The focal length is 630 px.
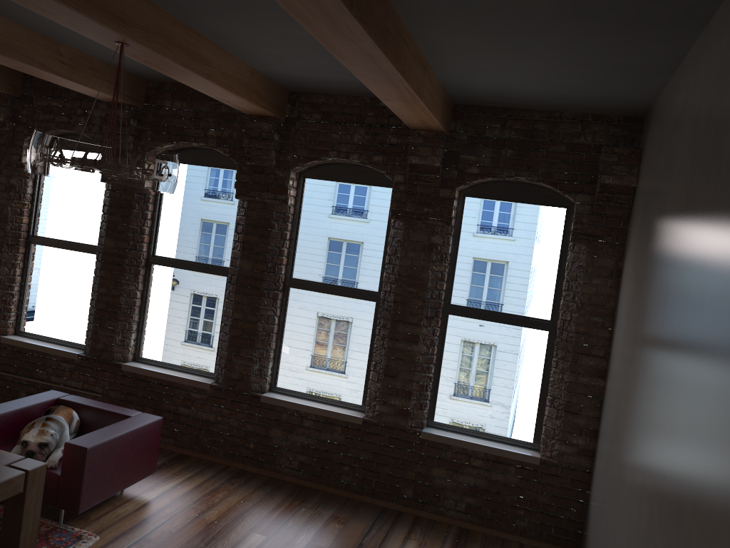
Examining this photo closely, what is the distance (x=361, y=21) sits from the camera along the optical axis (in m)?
2.73

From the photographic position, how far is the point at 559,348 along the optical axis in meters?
4.99

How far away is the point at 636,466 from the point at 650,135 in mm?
2262

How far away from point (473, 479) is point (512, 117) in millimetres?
2919

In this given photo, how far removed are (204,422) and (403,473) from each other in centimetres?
188

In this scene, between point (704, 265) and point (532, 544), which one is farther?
point (532, 544)

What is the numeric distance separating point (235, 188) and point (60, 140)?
2486 mm

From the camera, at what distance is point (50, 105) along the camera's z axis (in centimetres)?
630

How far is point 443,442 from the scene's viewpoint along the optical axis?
16.9 feet

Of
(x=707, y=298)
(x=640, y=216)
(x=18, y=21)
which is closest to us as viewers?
(x=707, y=298)

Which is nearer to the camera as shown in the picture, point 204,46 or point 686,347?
point 686,347

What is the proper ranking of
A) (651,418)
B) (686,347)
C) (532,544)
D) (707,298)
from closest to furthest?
1. (707,298)
2. (686,347)
3. (651,418)
4. (532,544)

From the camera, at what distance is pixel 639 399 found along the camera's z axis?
3252mm

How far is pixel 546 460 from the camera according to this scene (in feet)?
16.2

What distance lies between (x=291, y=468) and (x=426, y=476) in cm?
120

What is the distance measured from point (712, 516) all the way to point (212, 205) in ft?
16.5

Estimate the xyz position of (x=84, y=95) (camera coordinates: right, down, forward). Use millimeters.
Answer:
(-2746, -1455, 6181)

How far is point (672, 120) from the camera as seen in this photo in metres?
3.45

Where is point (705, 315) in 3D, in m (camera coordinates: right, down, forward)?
(1.18, 0.24, 2.18)

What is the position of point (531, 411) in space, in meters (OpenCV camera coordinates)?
(1.36, 1.36, 5.15)

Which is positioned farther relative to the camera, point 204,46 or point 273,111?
point 273,111

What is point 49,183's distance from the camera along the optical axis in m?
6.57

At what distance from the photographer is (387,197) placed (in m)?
5.55
